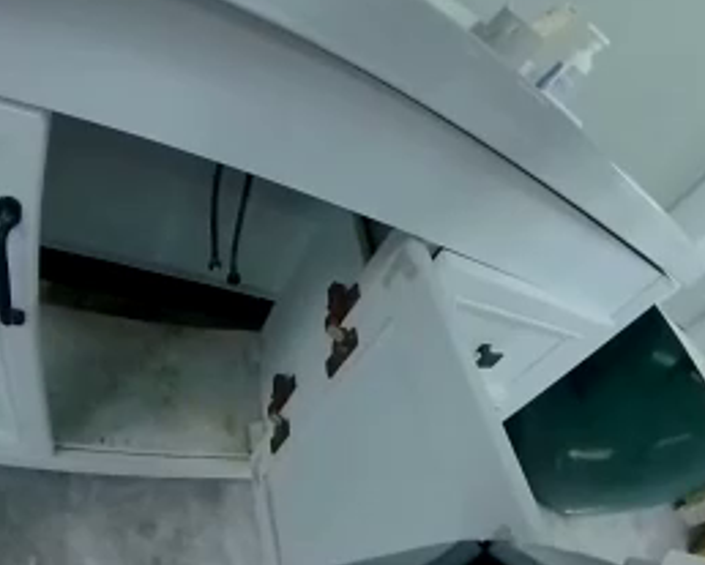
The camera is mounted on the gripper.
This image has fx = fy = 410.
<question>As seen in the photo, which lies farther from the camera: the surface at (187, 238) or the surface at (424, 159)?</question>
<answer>Probably the surface at (187, 238).</answer>
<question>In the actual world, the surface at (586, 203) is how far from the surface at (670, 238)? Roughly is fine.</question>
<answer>I'd say 156 mm.</answer>
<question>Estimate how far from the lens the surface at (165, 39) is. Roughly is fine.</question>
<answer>210 mm from the camera.</answer>
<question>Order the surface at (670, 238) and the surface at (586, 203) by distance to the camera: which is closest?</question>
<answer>The surface at (586, 203) is the nearer one.</answer>
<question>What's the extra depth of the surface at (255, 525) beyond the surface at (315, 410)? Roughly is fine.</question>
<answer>Roughly 252 mm farther from the camera.</answer>
